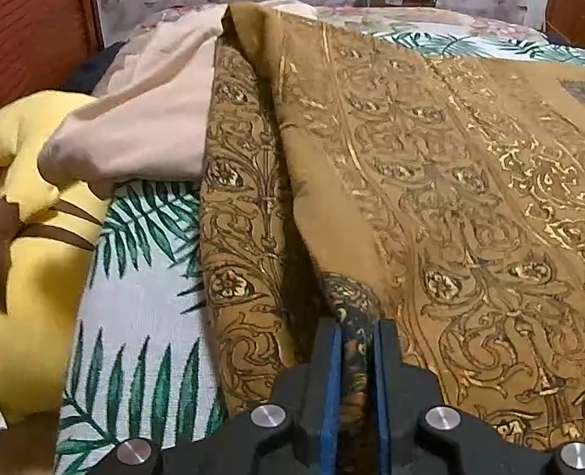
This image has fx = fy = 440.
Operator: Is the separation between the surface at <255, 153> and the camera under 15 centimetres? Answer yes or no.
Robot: no
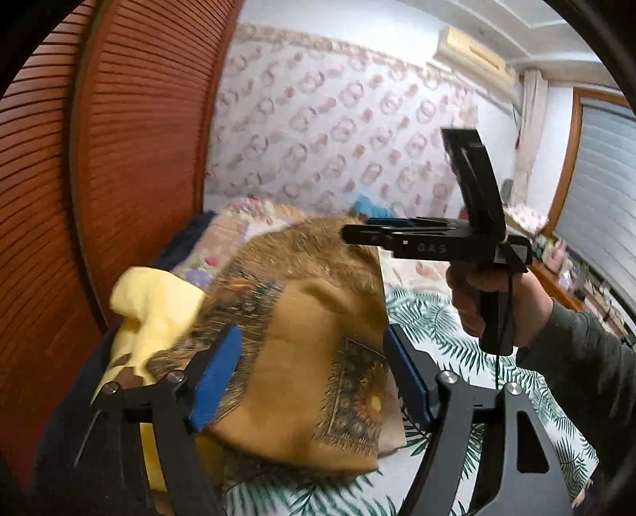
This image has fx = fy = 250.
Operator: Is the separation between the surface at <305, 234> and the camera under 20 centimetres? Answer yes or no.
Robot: no
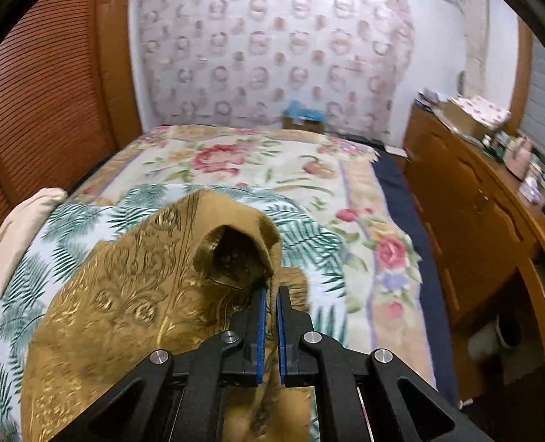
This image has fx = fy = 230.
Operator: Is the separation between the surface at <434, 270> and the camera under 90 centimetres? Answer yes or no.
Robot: yes
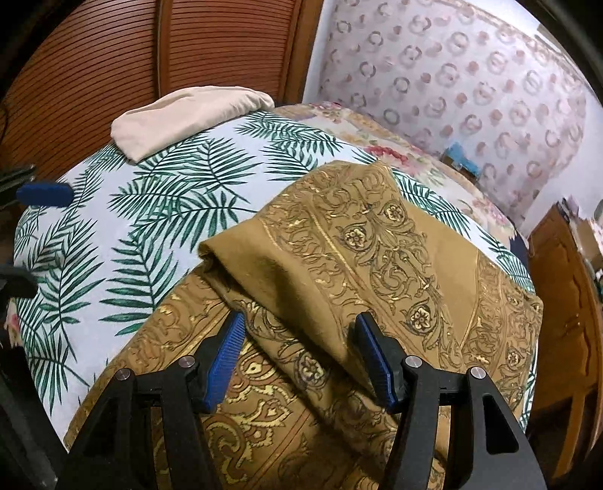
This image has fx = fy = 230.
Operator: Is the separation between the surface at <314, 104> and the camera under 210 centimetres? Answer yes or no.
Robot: yes
